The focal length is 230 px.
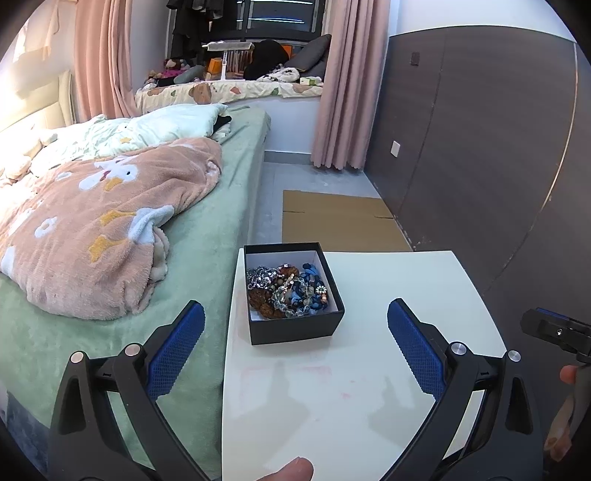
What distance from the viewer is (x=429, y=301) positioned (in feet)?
1.08

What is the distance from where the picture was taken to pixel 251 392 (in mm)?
209

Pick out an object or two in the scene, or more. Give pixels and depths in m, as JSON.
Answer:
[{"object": "bed", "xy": [205, 237], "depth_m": 0.398}, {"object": "black box", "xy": [294, 328], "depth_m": 0.241}, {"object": "white table", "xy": [388, 371], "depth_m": 0.240}]

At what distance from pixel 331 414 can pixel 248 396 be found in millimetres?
93

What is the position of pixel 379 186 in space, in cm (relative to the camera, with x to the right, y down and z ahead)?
(60.6, -39.0, 155.5)

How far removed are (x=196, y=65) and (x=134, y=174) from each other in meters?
2.14

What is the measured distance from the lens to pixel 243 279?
13.08 inches

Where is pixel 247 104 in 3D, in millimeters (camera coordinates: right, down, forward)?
(-358, -1005, 1465)

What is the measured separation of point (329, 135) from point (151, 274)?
1.53 m

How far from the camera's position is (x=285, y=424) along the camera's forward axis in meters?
0.18

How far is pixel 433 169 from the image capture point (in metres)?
0.93

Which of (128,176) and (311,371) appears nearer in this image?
(311,371)

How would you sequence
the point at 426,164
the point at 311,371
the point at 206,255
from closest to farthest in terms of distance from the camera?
the point at 311,371
the point at 206,255
the point at 426,164

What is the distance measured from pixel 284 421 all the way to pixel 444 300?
316 mm

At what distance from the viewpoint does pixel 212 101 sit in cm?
141.0

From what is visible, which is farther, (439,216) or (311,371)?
(439,216)

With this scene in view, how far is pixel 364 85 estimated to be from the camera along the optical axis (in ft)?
4.28

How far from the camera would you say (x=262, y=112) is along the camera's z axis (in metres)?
1.30
